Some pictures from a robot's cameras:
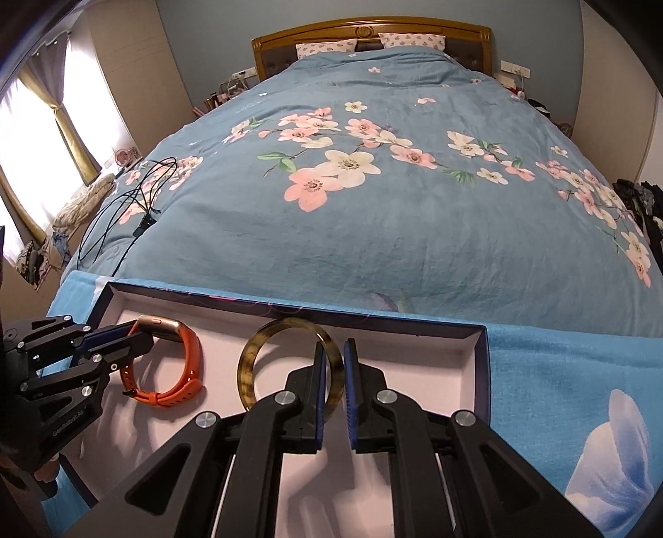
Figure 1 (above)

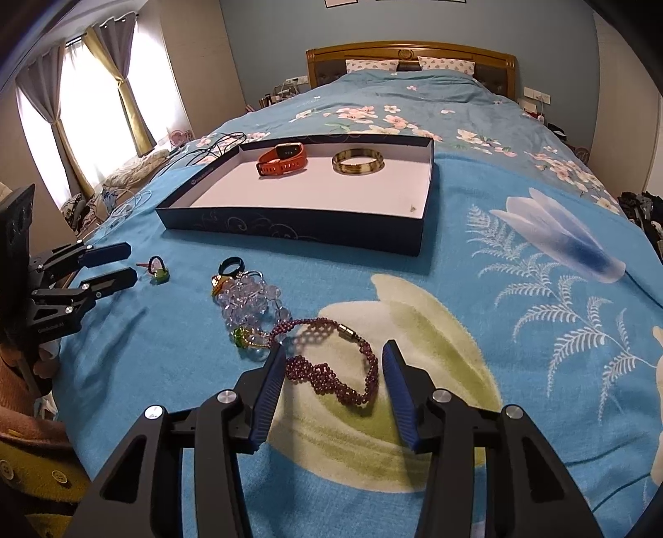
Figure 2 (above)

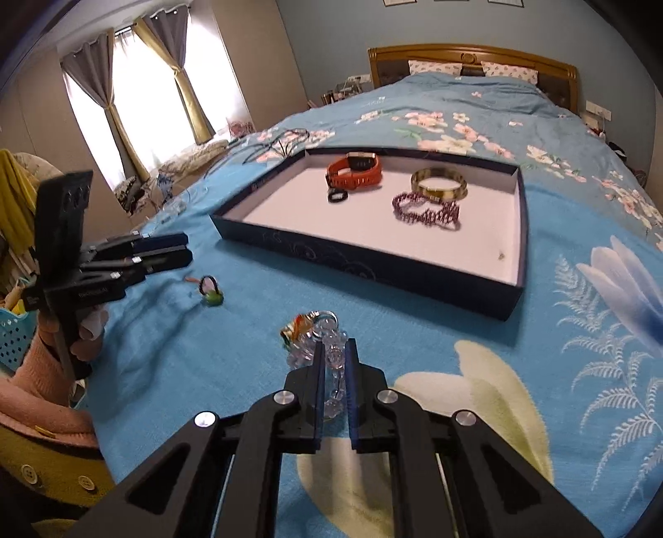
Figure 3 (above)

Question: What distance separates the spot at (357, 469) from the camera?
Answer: 0.101 metres

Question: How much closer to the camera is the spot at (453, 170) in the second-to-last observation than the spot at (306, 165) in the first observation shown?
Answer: 0.106 metres

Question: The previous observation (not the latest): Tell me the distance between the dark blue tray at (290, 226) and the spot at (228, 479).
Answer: 0.175 metres

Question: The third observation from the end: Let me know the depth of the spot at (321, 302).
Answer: 0.294 metres

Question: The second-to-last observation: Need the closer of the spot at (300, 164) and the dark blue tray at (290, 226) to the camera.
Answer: the dark blue tray at (290, 226)

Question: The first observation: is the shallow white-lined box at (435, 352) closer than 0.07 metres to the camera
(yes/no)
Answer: no

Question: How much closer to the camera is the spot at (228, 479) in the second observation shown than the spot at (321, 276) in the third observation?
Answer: 0.151 metres

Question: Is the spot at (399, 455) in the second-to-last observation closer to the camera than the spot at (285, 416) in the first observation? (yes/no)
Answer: no

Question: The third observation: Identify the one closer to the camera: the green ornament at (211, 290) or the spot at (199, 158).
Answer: the green ornament at (211, 290)

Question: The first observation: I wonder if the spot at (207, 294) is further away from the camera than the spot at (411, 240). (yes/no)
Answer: no

